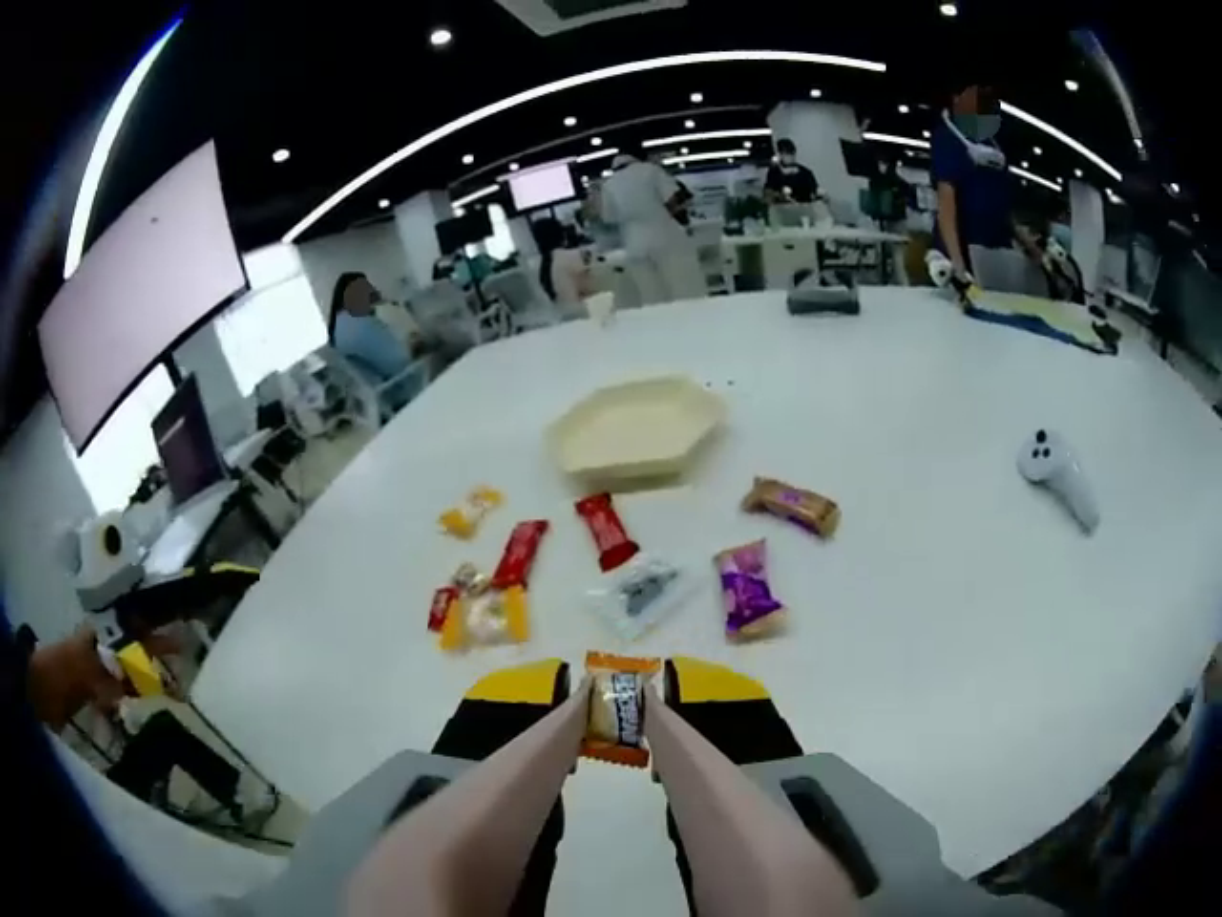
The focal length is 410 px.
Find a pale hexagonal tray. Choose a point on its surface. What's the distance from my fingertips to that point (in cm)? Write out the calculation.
Where the fingertips would meet: at (651, 638), depth: about 12.8 cm
Pale hexagonal tray: at (636, 432), depth: about 49.2 cm
Ahead = object depth - fingertip depth = 49.2 - 12.8 = 36.4 cm
Right of the fingertips: about 1.1 cm
Down from the fingertips: about -10.5 cm
Straight-line distance = sqrt(ahead^2 + right^2 + down^2) = sqrt(36.4^2 + 1.1^2 + (-10.5)^2) = 37.9 cm
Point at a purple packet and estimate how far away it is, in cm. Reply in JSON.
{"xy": [745, 585], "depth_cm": 26.2}
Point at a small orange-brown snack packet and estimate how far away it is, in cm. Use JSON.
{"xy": [619, 709], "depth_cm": 8.9}
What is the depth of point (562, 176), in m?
2.35
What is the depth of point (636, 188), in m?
1.79
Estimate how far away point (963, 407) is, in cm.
37.7
